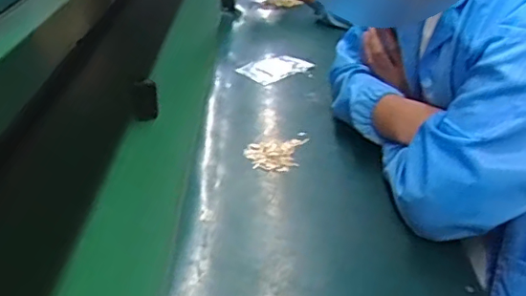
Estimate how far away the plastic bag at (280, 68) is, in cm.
122.6
